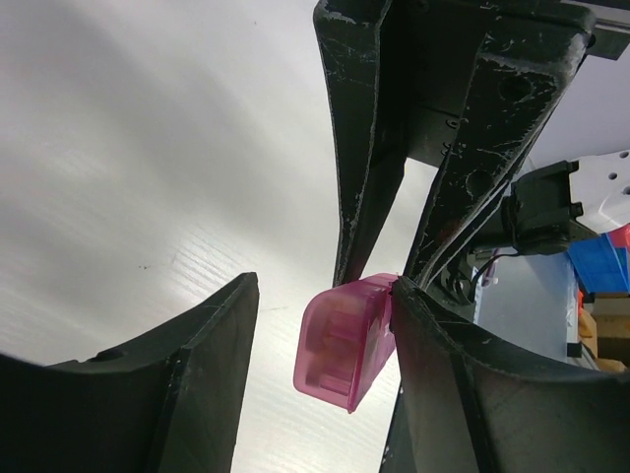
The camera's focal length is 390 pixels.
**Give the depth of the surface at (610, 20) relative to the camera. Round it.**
Roughly 9 centimeters.

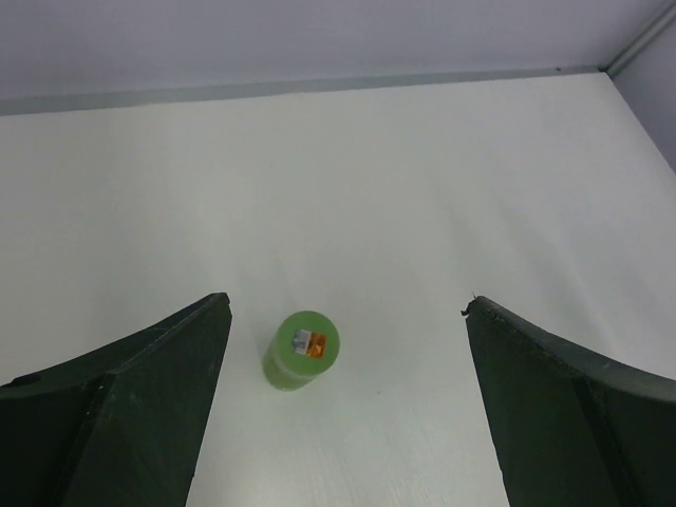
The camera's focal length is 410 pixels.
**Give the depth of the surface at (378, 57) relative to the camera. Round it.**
Roughly 57 centimeters.

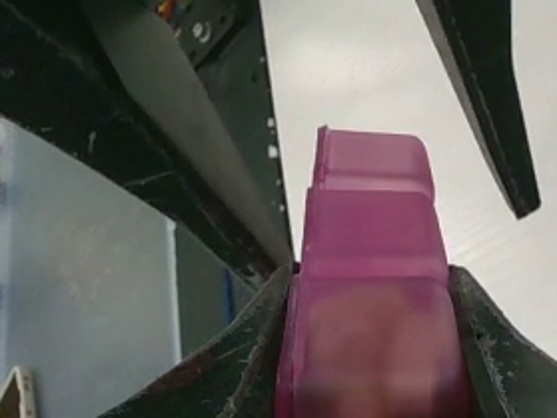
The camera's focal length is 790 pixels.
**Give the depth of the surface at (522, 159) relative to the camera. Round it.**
Roughly 15 centimeters.

